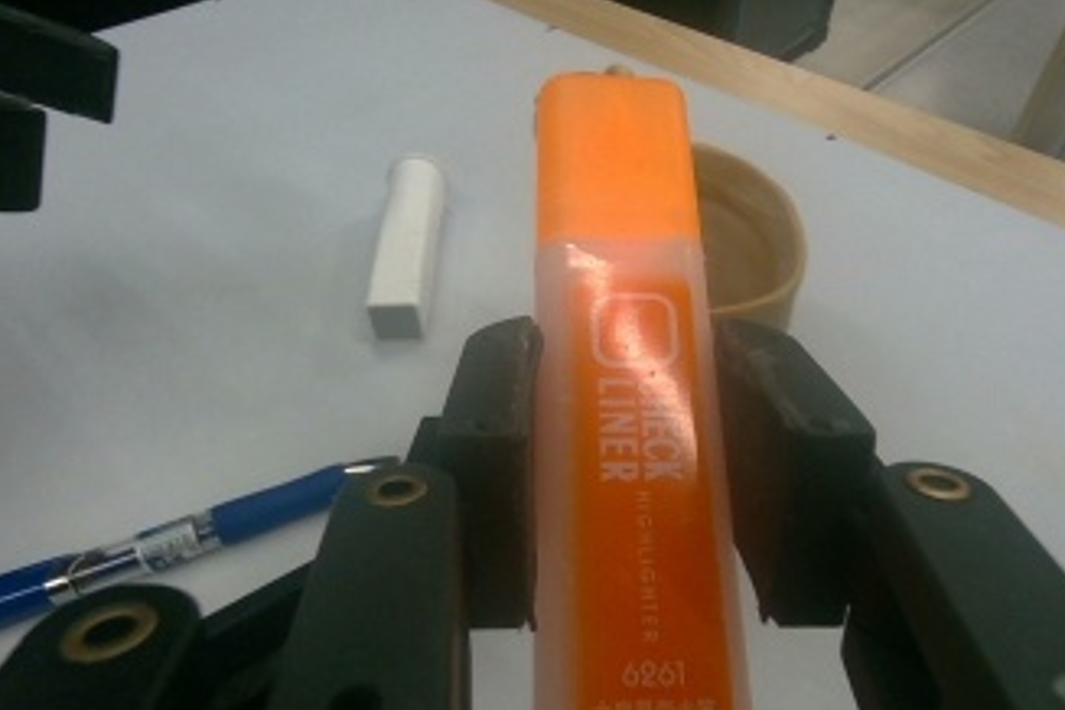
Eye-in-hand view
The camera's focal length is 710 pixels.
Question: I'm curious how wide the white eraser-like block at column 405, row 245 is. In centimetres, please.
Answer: Roughly 2.1 cm.

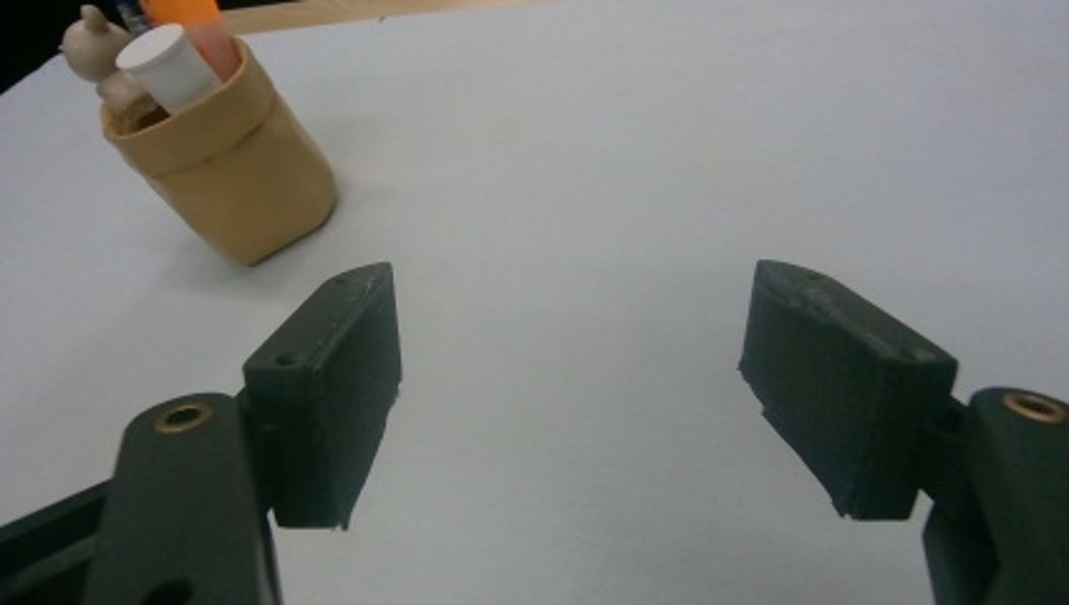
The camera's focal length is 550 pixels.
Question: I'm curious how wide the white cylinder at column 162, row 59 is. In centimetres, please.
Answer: Roughly 2.3 cm.

